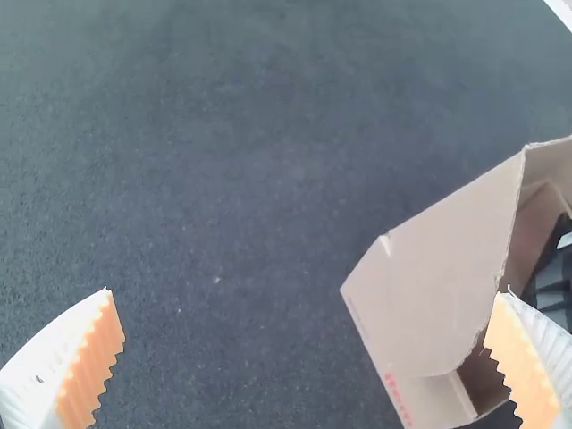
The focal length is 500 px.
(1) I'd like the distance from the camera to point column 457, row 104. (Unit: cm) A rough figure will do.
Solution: 52 cm
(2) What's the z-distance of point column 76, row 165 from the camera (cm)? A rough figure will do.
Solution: 37 cm
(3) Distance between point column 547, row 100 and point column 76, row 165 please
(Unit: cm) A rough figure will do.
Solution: 58 cm
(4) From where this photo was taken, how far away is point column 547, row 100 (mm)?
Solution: 582 mm
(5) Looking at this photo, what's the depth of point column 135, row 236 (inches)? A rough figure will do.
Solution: 14 in
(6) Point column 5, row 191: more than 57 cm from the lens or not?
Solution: no
